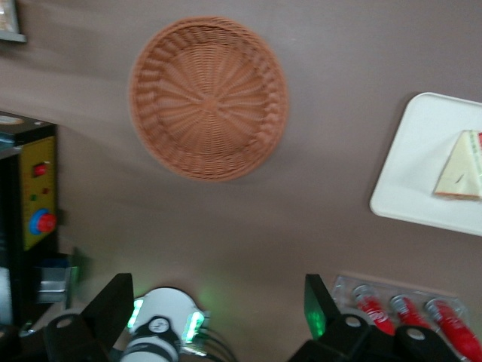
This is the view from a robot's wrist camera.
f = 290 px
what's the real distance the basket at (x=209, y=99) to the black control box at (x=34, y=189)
Estimated: 39.6 centimeters.
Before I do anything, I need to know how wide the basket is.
I'd estimate 29.1 centimeters.
